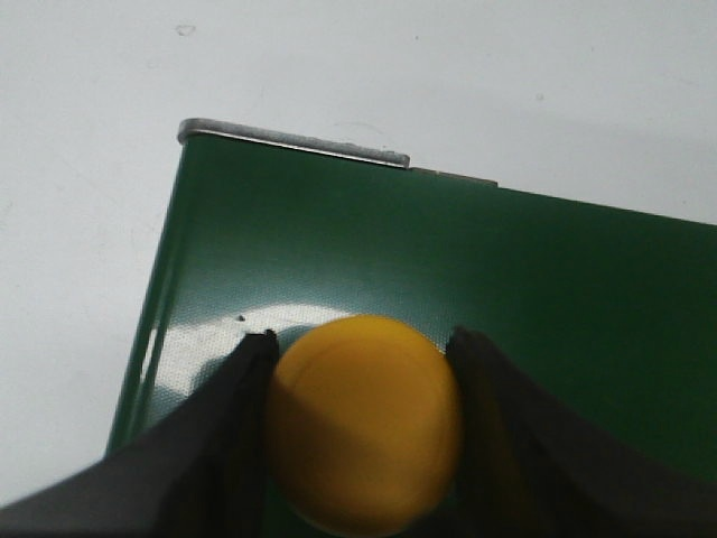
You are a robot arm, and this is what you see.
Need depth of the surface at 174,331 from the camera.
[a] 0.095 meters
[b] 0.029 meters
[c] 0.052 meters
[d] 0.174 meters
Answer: d
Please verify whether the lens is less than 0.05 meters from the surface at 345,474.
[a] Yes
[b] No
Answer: b
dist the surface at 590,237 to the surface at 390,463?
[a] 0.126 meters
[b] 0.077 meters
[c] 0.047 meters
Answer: a
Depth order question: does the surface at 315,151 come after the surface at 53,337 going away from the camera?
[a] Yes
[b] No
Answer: b
